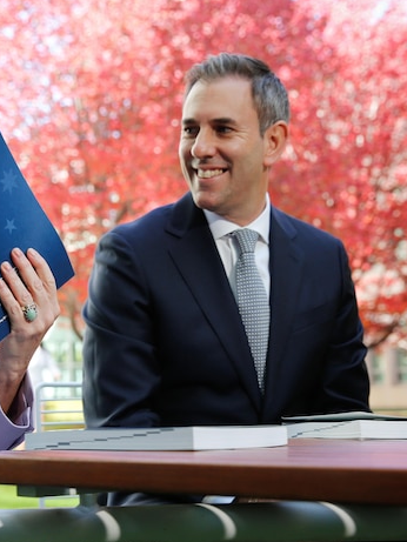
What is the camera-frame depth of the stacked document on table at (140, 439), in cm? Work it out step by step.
Opposite edges: (23, 442), (288, 436)
Real size parallel to the image plane: about 33.4 cm
Size in pixels = sqrt((288 - 23)^2 + (442 - 436)^2) = 265 px
Focal length: about 1030 px
Distance = focal length * real size / size in pixels = 1030 * 33.4 / 265 = 129.8 cm
